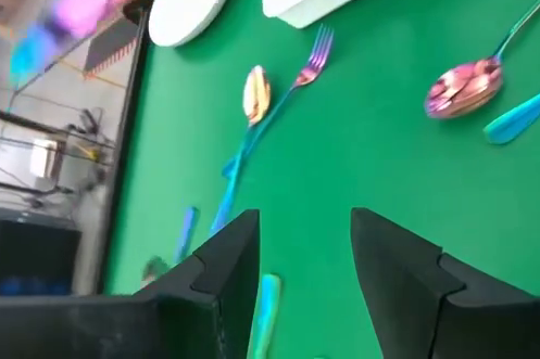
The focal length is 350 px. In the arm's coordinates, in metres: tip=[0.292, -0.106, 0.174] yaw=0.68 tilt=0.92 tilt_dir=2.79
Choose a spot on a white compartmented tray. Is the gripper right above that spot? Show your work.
White compartmented tray: pixel (310, 4)
Going straight down, the gripper lands at: (438, 278)
Offset right in the picture ≈ -0.074 m
Offset up in the picture ≈ 0.287 m
Picture right, in the arm's axes = (cos(yaw), sin(yaw)) = (cos(0.68), sin(0.68)) = (0.778, 0.629)
Picture up, in the arm's axes = (-sin(yaw), cos(yaw)) = (-0.629, 0.778)
Move = offset right × picture right + offset up × picture up = -0.074 × (0.778, 0.629) + 0.287 × (-0.629, 0.778) = (-0.238, 0.177) m
Goal = tip + move = (0.292, -0.106) + (-0.238, 0.177) = (0.054, 0.071) m
Length of the move = √((-0.238)² + 0.177²) = 0.297 m
Lined up (within 0.02 m)? 0.297 ≥ 0.02, so no
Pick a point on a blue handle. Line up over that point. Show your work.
Blue handle: pixel (507, 126)
Going straight down, the gripper lands at: (438, 278)
Offset right in the picture ≈ 0.068 m
Offset up in the picture ≈ 0.103 m
Picture right, in the arm's axes = (cos(yaw), sin(yaw)) = (cos(0.68), sin(0.68)) = (0.778, 0.629)
Picture up, in the arm's axes = (-sin(yaw), cos(yaw)) = (-0.629, 0.778)
Move = offset right × picture right + offset up × picture up = 0.068 × (0.778, 0.629) + 0.103 × (-0.629, 0.778) = (-0.012, 0.123) m
Goal = tip + move = (0.292, -0.106) + (-0.012, 0.123) = (0.280, 0.017) m
Length of the move = √((-0.012)² + 0.123²) = 0.124 m
Lined up to begin with (within 0.02 m)? 0.124 ≥ 0.02, so no
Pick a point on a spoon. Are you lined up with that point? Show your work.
Spoon: pixel (467, 86)
Going straight down, the gripper lands at: (438, 278)
Offset right in the picture ≈ 0.050 m
Offset up in the picture ≈ 0.135 m
Picture right, in the arm's axes = (cos(yaw), sin(yaw)) = (cos(0.68), sin(0.68)) = (0.778, 0.629)
Picture up, in the arm's axes = (-sin(yaw), cos(yaw)) = (-0.629, 0.778)
Move = offset right × picture right + offset up × picture up = 0.050 × (0.778, 0.629) + 0.135 × (-0.629, 0.778) = (-0.046, 0.136) m
Goal = tip + move = (0.292, -0.106) + (-0.046, 0.136) = (0.246, 0.030) m
Length of the move = √((-0.046)² + 0.136²) = 0.144 m
Lined up (within 0.02 m)? 0.144 ≥ 0.02, so no
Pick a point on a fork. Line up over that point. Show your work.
Fork: pixel (312, 69)
Going straight down, the gripper lands at: (438, 278)
Offset right in the picture ≈ -0.090 m
Offset up in the picture ≈ 0.226 m
Picture right, in the arm's axes = (cos(yaw), sin(yaw)) = (cos(0.68), sin(0.68)) = (0.778, 0.629)
Picture up, in the arm's axes = (-sin(yaw), cos(yaw)) = (-0.629, 0.778)
Move = offset right × picture right + offset up × picture up = -0.090 × (0.778, 0.629) + 0.226 × (-0.629, 0.778) = (-0.212, 0.119) m
Goal = tip + move = (0.292, -0.106) + (-0.212, 0.119) = (0.080, 0.013) m
Length of the move = √((-0.212)² + 0.119²) = 0.243 m
Lined up to begin with (within 0.02 m)? 0.243 ≥ 0.02, so no
